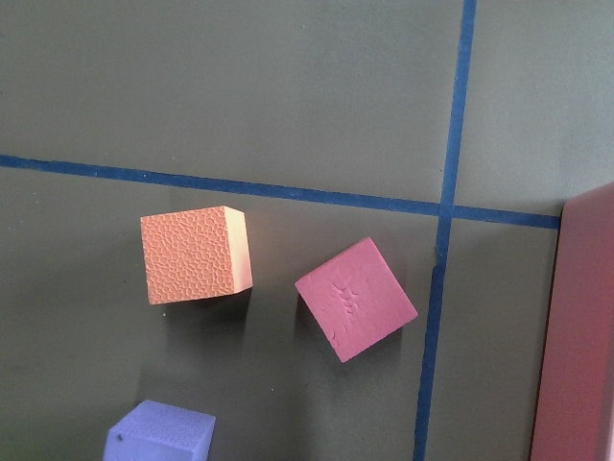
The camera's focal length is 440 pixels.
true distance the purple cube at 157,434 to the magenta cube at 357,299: 17 cm
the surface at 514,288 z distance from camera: 34 cm
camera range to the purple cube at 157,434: 31 cm
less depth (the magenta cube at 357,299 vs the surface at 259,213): the magenta cube at 357,299
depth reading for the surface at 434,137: 35 cm
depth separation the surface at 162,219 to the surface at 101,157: 7 cm
